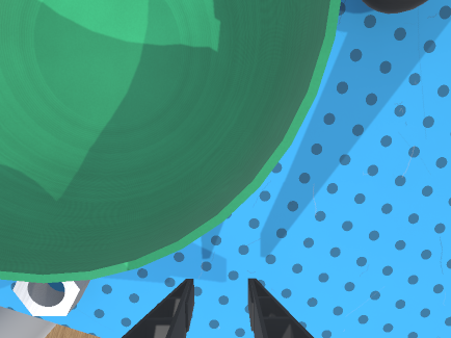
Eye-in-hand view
* **the nut at column 50, row 296 left or right of hand:** left
* **axial distance tip to the nut at column 50, row 296 (cm):** 1.0
* **end effector lateral offset to the bowl at column 123, row 124 (cm):** left: 5.3
* **finger alignment to the point at column 105, row 22 (cm):** left: 5.8 / up: 14.0
* **measured fingertip distance to the point at column 98, row 292 (cm):** 7.9
* **the nut at column 50, row 296 height off gripper centerline, wrist view (cm):** down: 0.9
